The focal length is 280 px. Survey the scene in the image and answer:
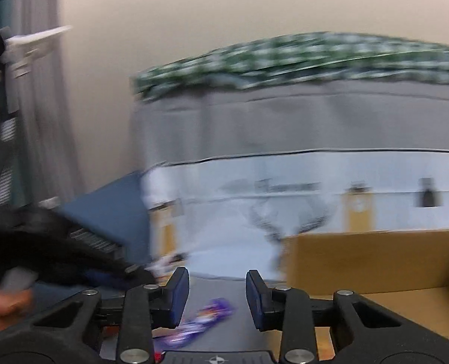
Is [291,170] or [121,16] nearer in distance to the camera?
[291,170]

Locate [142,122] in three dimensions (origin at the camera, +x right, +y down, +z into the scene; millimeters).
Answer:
(-190, -142, 629)

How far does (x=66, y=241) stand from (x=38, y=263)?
0.037 m

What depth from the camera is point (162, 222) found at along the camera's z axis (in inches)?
21.86

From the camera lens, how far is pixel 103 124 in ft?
2.987

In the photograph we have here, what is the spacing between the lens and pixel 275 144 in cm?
60.0

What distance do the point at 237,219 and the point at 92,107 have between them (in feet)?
2.217

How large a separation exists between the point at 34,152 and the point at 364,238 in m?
0.850

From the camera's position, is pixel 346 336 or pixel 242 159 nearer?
pixel 346 336

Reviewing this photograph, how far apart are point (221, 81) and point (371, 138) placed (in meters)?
0.352

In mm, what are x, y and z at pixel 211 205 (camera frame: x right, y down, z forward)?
(-28, 53, 634)

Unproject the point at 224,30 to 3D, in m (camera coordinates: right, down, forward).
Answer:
(0.002, -0.453, 0.745)

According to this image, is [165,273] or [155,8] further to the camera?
[155,8]

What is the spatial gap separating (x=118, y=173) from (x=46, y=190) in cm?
26.7

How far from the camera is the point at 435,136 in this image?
19.48 inches

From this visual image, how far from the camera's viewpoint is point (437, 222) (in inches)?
18.50

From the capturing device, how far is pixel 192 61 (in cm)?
63.6

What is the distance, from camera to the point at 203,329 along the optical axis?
1.197 ft

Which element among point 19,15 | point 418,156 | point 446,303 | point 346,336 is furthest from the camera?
point 19,15

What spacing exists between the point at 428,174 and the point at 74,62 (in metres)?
1.159

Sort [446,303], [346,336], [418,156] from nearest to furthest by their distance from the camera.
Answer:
[346,336] → [446,303] → [418,156]

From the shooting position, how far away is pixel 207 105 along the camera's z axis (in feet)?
2.085

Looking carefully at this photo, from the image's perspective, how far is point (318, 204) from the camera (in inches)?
22.14
